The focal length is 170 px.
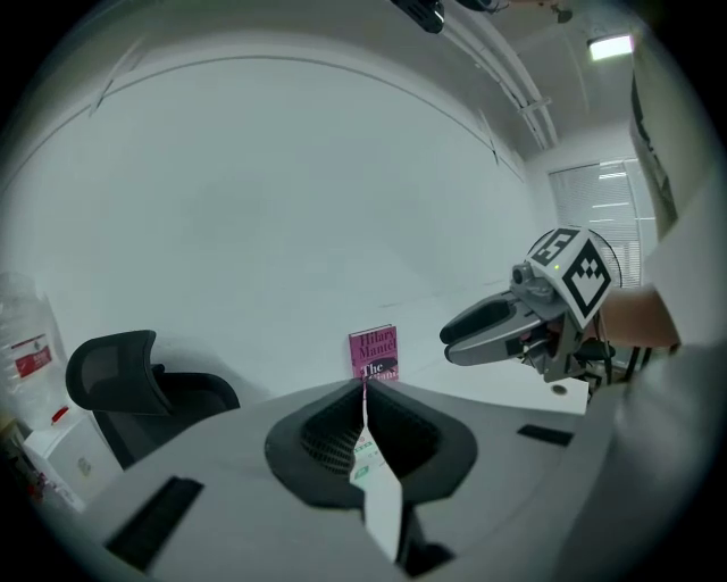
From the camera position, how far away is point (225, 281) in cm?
37.1

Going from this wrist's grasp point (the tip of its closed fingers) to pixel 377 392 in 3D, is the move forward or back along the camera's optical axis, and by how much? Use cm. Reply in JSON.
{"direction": "back", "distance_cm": 2.0}

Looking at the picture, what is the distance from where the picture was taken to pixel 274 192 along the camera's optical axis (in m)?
0.41

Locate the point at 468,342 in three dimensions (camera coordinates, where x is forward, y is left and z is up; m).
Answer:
(0.155, -0.108, -0.051)

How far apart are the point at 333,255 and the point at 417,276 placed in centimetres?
32.8

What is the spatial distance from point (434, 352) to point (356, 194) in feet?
2.27

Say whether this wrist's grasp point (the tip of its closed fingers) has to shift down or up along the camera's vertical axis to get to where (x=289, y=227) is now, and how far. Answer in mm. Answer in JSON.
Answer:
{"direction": "up", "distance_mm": 231}

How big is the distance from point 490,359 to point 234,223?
1.873 feet

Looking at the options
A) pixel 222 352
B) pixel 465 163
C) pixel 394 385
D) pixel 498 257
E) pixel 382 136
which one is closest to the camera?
pixel 394 385

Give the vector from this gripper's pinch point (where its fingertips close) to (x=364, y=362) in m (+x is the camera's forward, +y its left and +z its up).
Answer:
(0.412, 0.004, -0.167)

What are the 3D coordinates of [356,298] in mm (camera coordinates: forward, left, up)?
(527, 21, -18)

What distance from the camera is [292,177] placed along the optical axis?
1.380 feet

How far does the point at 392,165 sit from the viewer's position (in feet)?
1.83

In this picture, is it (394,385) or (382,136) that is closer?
(394,385)

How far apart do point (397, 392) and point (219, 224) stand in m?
0.53

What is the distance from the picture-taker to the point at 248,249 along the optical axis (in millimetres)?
391

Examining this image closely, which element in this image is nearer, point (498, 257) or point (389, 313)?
point (389, 313)

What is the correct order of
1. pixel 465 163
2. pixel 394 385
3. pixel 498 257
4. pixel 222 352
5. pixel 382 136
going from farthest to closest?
pixel 498 257 > pixel 465 163 > pixel 382 136 > pixel 222 352 > pixel 394 385

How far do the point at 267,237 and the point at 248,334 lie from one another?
0.872 feet

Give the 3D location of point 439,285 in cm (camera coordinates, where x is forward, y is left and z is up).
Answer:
(68.2, -31.9, 2.8)

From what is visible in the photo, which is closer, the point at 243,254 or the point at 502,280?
the point at 243,254

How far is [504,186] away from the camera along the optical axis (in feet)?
3.27

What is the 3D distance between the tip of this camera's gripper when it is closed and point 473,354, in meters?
0.11

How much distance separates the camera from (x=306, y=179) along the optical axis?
17.23 inches

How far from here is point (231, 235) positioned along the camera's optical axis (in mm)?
369

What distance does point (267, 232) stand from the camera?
1.340 ft

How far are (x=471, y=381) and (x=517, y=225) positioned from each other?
128.3 cm
